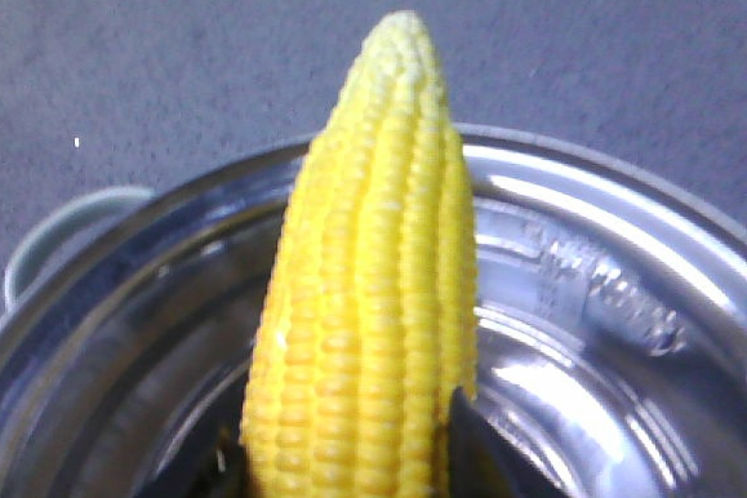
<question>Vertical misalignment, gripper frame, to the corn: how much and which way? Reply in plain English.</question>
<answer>About 2.6cm up.</answer>
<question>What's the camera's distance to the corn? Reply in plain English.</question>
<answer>10.2cm from the camera.</answer>
